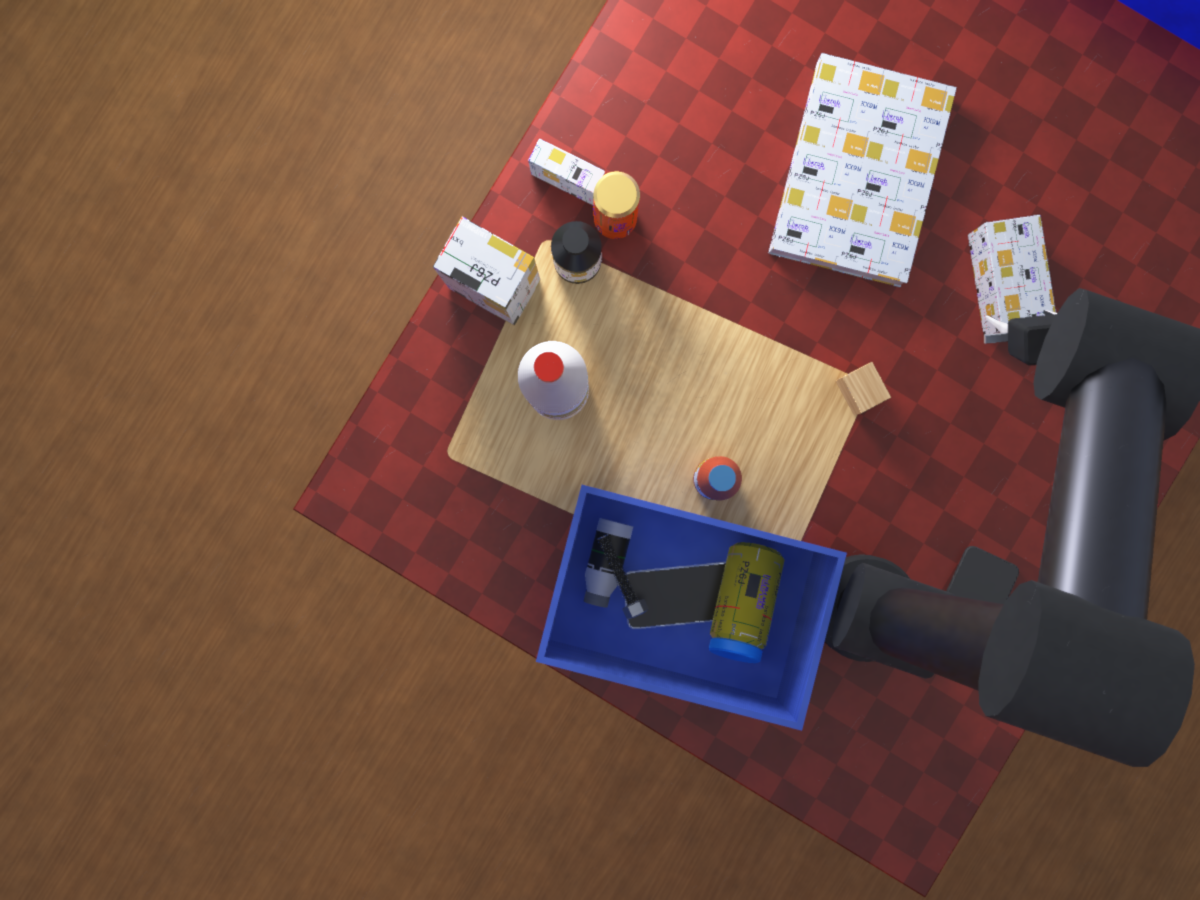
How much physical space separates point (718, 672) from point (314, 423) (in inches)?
44.36

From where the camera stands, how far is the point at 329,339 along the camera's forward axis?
2461 millimetres

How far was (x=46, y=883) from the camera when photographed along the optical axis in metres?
2.430

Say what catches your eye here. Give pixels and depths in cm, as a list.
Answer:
- can (616, 204): 149.9 cm
- bottle (576, 252): 150.1 cm

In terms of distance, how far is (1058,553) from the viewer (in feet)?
3.067

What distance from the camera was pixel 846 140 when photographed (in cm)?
160.0

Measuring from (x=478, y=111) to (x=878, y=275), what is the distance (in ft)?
3.693

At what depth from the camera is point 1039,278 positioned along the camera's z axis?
1.555 meters

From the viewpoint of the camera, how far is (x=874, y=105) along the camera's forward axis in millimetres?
1602

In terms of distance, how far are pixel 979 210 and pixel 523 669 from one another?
4.040 feet

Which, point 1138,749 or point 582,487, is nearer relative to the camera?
point 1138,749

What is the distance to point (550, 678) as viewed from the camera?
2441mm

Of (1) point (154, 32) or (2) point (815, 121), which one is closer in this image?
(2) point (815, 121)

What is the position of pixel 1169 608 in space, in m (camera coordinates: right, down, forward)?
(1.052, 0.293, 2.445)

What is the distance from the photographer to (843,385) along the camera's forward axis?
1594 millimetres

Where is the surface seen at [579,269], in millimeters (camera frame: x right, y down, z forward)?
(-24, -210, 1537)

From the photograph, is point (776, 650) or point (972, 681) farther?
point (776, 650)

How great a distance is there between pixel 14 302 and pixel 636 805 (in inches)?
58.42
